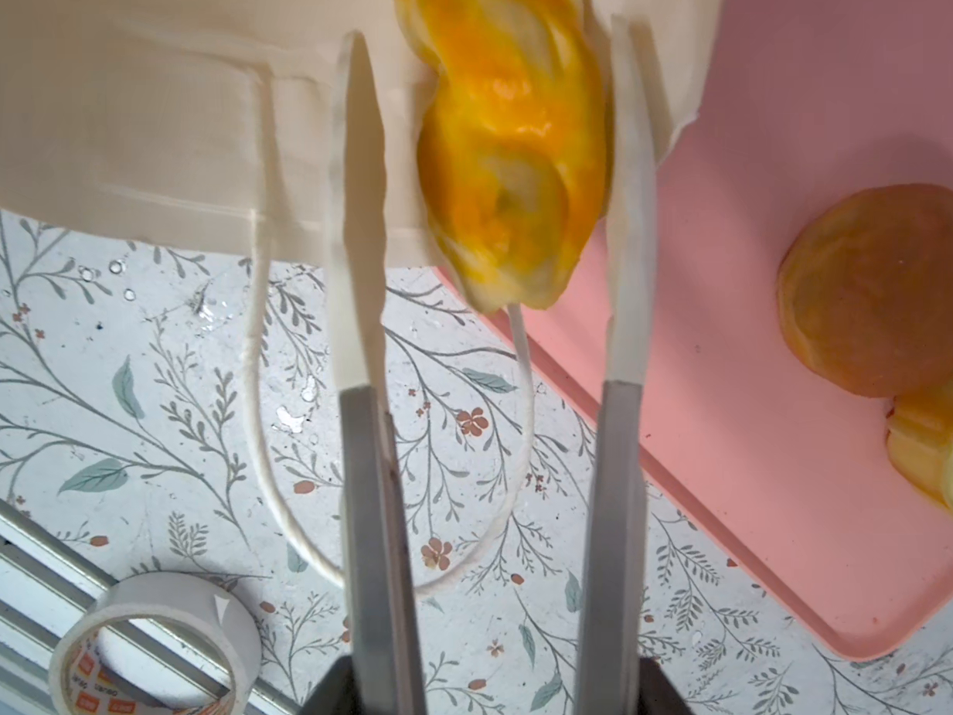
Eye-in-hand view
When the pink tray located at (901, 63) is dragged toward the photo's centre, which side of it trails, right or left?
right
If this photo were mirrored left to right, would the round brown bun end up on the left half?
yes
